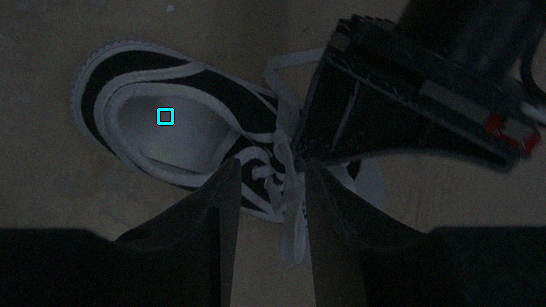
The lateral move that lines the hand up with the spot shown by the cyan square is 2.6 inches left.
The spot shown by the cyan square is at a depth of 8.8 inches.
